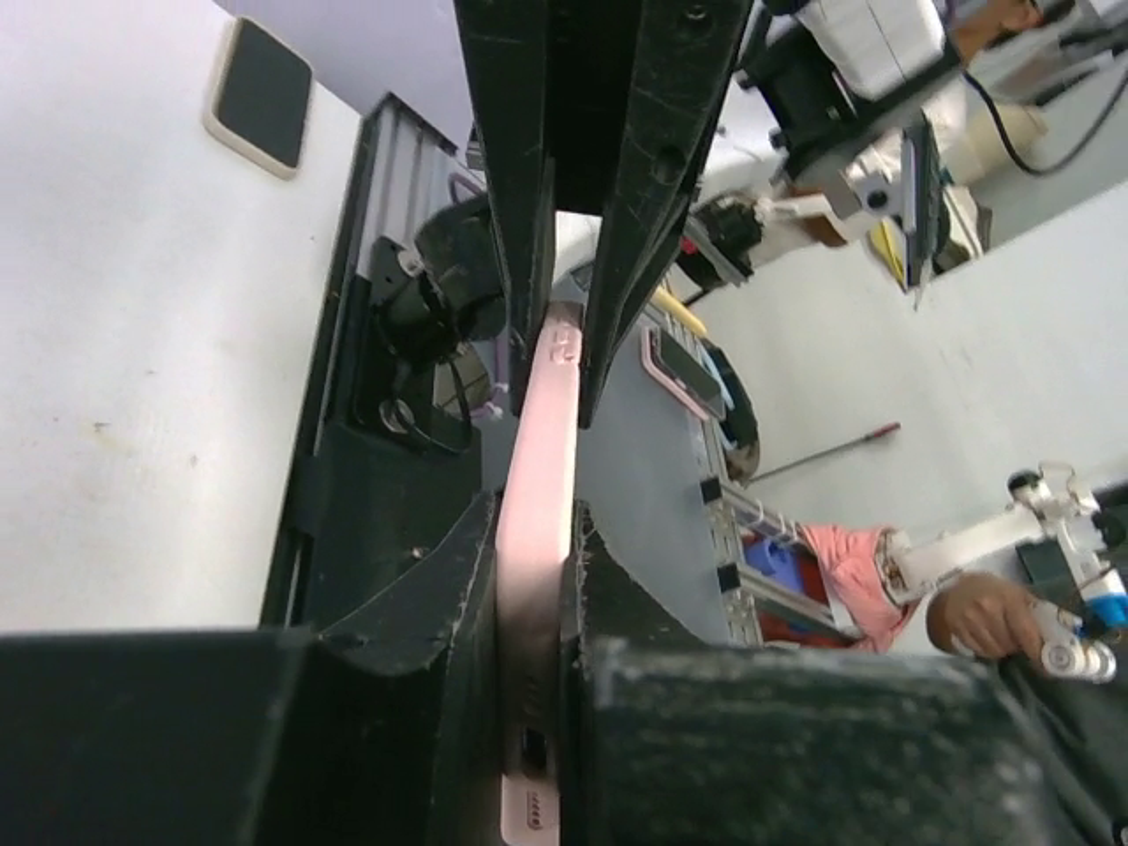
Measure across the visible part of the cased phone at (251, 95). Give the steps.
True size ≈ 8.2 cm
Endpoints: (212, 86), (307, 108)
Apparent size = √((307 − 212)² + (108 − 86)²) = 98 px
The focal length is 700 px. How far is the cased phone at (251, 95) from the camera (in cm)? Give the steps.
Distance = focal length × true size ÷ apparent size = 700 × 8.2 ÷ 98 = 58.6 cm
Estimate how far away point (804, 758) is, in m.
0.03
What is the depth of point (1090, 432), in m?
1.90
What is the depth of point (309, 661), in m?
0.03
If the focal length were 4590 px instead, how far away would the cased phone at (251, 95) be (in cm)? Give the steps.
Distance = focal length × true size ÷ apparent size = 4590 × 8.2 ÷ 98 = 384.1 cm
